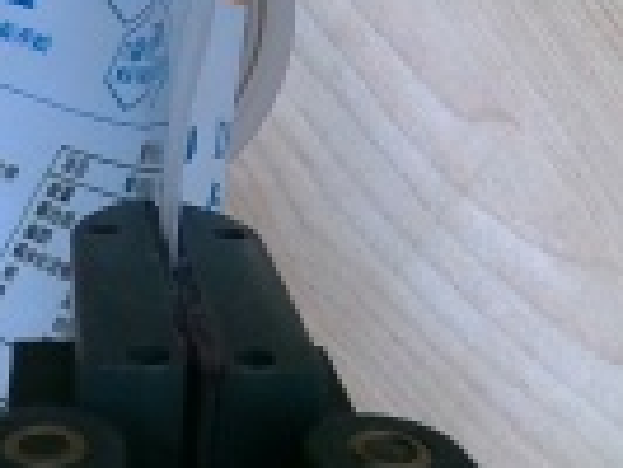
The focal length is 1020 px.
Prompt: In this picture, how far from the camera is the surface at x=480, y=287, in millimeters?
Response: 304 millimeters

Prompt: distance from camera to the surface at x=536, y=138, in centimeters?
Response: 30.9 centimeters

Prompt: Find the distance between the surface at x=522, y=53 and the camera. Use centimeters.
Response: 30.9 centimeters

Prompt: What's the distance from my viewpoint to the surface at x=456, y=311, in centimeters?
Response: 30.1 centimeters

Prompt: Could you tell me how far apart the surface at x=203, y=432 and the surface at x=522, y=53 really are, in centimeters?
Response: 24.5 centimeters

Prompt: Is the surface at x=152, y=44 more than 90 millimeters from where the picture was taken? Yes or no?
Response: yes

